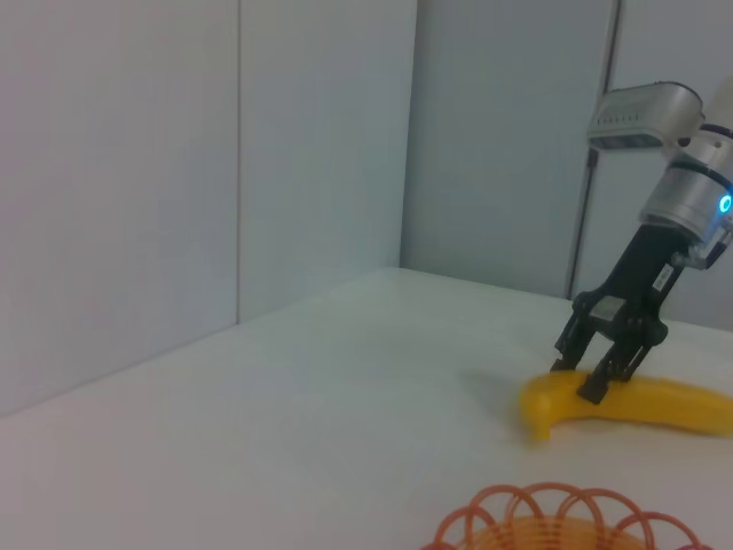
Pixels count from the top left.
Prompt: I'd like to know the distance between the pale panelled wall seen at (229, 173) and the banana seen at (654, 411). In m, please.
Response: The actual distance between the pale panelled wall seen at (229, 173) and the banana seen at (654, 411) is close to 0.459 meters.

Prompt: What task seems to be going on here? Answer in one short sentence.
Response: A robot arm is grasping a yellow object on the white surface, perhaps to put it in the basket.

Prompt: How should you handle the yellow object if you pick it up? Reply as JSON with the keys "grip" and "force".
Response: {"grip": "around the middle, across its narrow width", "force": "gentle"}

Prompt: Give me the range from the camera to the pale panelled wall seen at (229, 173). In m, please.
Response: Looking through the camera, the pale panelled wall seen at (229, 173) is about 0.723 meters away.

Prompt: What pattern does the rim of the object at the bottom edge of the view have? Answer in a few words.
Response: Overlapping open loops

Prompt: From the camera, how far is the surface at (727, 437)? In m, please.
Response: Measured from the camera, the surface at (727, 437) is 0.587 meters away.

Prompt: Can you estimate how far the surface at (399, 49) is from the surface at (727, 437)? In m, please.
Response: The distance separating the surface at (727, 437) and the surface at (399, 49) is roughly 0.685 meters.

